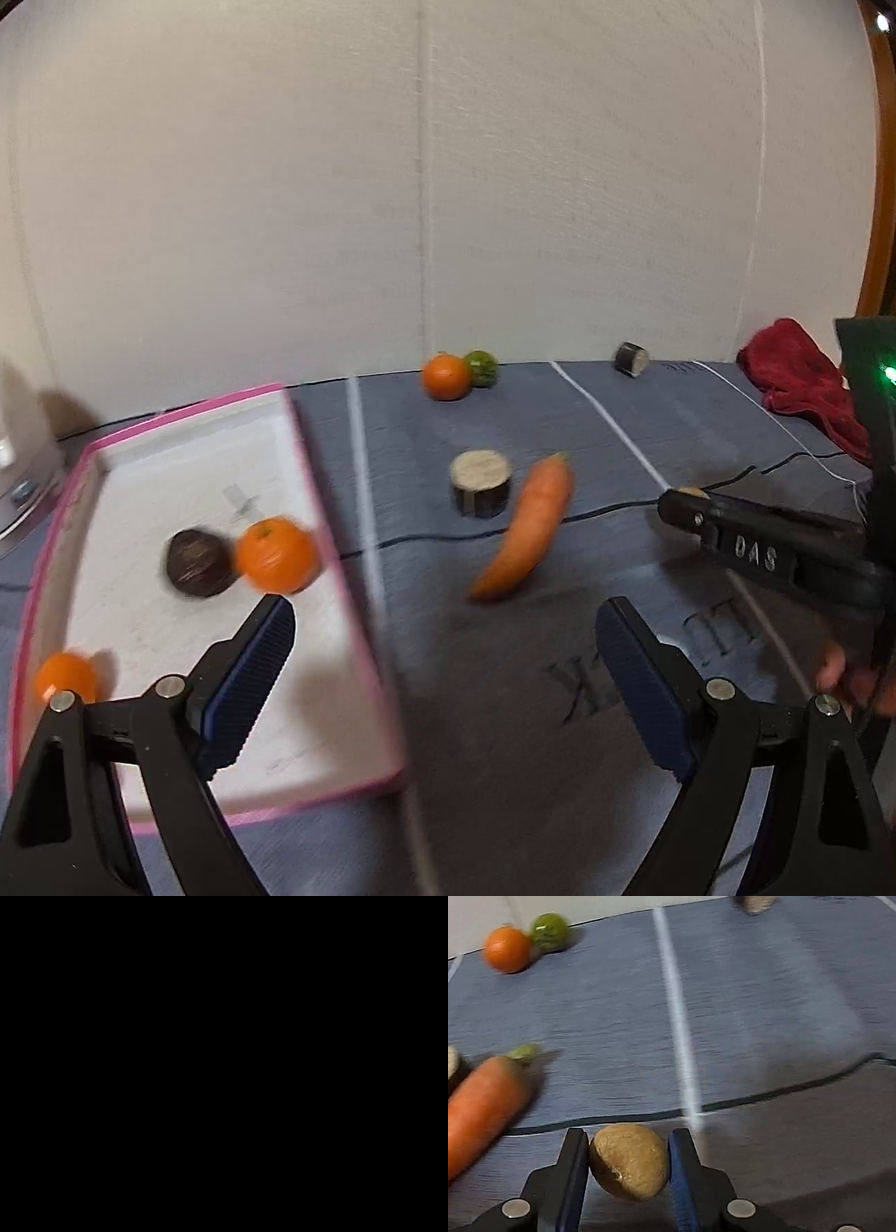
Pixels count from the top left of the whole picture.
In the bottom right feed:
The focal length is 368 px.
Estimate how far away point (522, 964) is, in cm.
27.2
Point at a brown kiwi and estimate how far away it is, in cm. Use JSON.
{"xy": [629, 1161], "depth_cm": 10.8}
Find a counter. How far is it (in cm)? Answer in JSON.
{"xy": [812, 1011], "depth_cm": 17.6}
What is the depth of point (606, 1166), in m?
0.110
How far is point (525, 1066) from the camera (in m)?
0.196
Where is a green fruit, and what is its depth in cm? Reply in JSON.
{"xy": [549, 930], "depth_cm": 27.0}
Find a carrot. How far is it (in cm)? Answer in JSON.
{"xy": [462, 1125], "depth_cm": 14.9}
